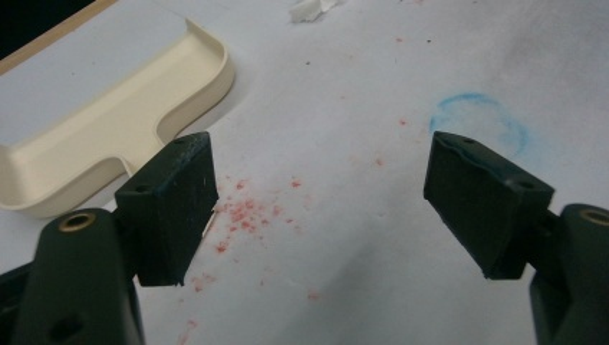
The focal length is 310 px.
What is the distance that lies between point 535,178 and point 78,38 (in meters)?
0.412

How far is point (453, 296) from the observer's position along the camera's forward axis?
0.411ft

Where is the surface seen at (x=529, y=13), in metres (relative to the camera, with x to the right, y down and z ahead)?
(0.143, -0.101, 0.197)

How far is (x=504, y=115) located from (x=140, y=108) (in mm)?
244

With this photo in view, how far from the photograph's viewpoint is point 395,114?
0.590ft

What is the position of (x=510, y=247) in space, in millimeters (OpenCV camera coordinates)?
(51, 19, 76)

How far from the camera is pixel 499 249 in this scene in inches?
3.05

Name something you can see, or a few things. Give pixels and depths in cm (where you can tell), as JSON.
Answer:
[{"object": "faint blue ring", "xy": [477, 122]}, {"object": "dustpan", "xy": [108, 122], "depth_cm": 23.6}]

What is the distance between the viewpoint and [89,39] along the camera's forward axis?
1.043ft

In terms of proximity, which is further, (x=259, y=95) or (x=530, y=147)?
(x=259, y=95)

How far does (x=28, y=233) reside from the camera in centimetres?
19.5

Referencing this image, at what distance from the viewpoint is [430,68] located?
0.630ft

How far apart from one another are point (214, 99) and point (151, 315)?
0.135 metres

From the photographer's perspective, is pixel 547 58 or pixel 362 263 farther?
pixel 547 58

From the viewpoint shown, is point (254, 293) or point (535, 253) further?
point (254, 293)

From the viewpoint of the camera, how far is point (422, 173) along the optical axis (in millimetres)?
157

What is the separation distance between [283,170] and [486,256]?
0.376ft

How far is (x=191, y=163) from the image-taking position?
91mm
